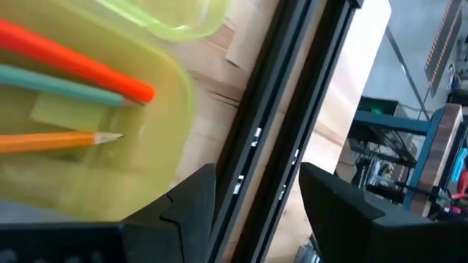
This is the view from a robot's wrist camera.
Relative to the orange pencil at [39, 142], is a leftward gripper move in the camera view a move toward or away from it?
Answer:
toward
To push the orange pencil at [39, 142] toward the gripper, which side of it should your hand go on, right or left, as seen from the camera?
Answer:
left
